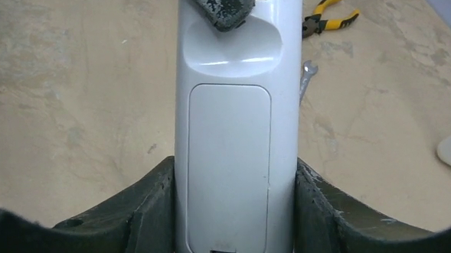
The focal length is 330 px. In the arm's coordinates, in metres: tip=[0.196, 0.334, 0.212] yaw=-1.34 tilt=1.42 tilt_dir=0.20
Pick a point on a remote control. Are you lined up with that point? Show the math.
Remote control: pixel (234, 147)
Where the gripper would land if it went straight down: (235, 164)
Error right in the picture ≈ -0.009 m
Error up in the picture ≈ -0.011 m (measured in the arm's xy plane; from this camera angle, the point appears above the landing spot)
Picture right, in the arm's axes = (cos(yaw), sin(yaw)) = (cos(-1.34), sin(-1.34)) = (0.229, -0.973)
Picture up, in the arm's axes = (-sin(yaw), cos(yaw)) = (0.973, 0.229)
Move = error right * picture right + error up * picture up = -0.009 * (0.229, -0.973) + (-0.011) * (0.973, 0.229) = (-0.013, 0.006) m
Goal = tip + move = (0.196, 0.334) + (-0.013, 0.006) = (0.183, 0.340) m
Distance to move = sqrt((-0.013)^2 + 0.006^2) = 0.014 m
Lined up (within 0.02 m)? 0.014 < 0.02, so yes
